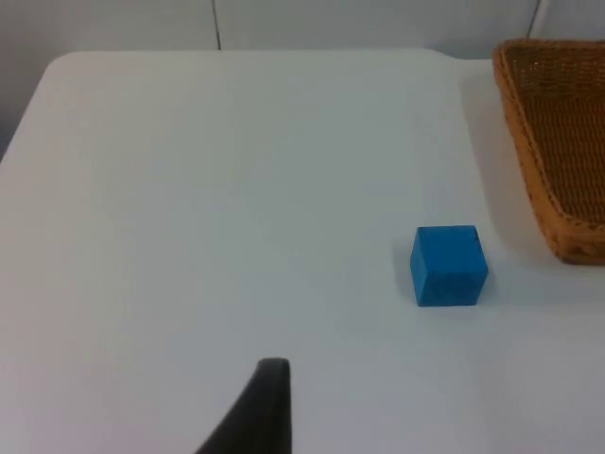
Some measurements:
Prompt: How far off is the blue cube at pixel 449,266 from the point at 368,328? [cm] Roughly is fine. Just the number.
Response: 8

Prompt: quick check: the point at 103,43 or the point at 40,300 closer to cam?
Response: point at 40,300

Prompt: Measure the point at 103,43 to the point at 265,309, straight line. [cm] Roughly is fine. Just the number.
Response: 46

